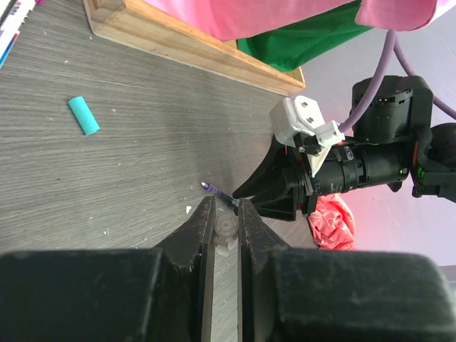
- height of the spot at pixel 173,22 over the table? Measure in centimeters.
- Relative to the table, the height of the spot at pixel 173,22 is 5.2 cm.
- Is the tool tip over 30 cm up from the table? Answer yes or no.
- No
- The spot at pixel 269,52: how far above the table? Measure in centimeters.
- Relative to the table, the height of the spot at pixel 269,52 is 4.9 cm.
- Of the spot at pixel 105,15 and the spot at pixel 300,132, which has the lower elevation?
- The one that's lower is the spot at pixel 105,15.
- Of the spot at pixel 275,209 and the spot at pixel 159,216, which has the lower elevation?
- The one that's lower is the spot at pixel 159,216.
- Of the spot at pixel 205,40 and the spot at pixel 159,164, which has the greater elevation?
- The one that's higher is the spot at pixel 205,40.
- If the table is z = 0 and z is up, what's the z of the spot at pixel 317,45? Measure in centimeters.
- Relative to the table, the height of the spot at pixel 317,45 is 13.5 cm.
